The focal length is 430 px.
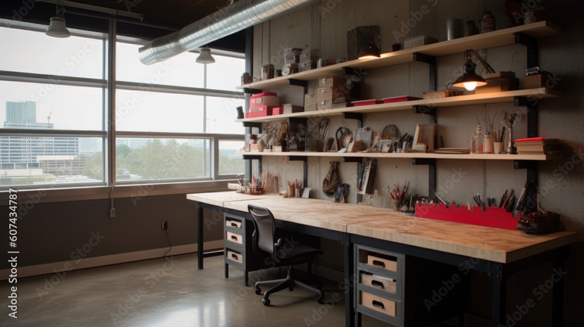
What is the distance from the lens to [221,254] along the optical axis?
17.1 feet

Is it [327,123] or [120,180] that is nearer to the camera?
[327,123]

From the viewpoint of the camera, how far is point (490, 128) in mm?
3086

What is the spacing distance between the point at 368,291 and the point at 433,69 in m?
1.82

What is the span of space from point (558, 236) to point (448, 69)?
1482mm

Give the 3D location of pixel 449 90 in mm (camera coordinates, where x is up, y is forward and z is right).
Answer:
(531, 3111, 1144)

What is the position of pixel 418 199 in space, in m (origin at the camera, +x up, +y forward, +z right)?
(-0.29, 3.51, 1.04)

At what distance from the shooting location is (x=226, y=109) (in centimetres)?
662

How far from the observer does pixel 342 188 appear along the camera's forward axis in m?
4.26

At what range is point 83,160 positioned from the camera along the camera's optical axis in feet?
17.5

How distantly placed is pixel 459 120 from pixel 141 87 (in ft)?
13.8

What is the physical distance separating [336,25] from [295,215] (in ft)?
6.84

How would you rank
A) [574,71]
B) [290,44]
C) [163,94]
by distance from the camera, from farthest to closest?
[163,94] > [290,44] > [574,71]

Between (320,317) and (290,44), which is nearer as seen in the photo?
(320,317)

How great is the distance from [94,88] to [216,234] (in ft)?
8.38

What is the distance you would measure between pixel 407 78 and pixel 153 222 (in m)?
3.78

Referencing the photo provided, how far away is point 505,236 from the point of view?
8.35 feet

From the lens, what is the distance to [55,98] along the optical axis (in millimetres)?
5145

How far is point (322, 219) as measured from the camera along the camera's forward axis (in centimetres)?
329

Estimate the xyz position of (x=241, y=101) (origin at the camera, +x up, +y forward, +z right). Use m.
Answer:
(0.99, 6.81, -0.80)

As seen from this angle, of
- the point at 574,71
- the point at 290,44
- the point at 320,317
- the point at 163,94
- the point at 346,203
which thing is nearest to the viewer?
the point at 574,71

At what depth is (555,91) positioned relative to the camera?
268 cm

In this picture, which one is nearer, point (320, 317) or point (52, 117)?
point (320, 317)
